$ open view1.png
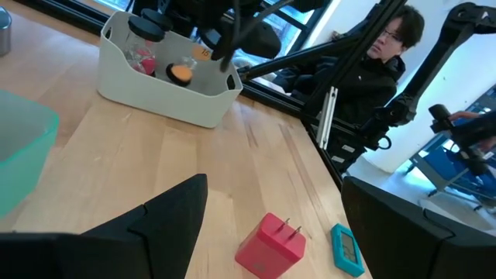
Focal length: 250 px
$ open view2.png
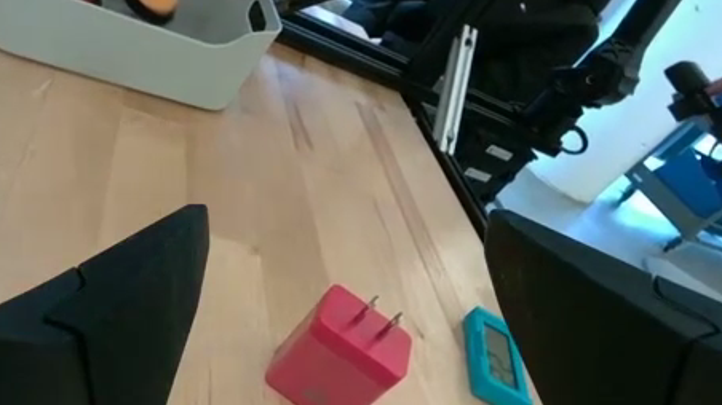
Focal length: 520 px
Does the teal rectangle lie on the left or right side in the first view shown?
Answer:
right
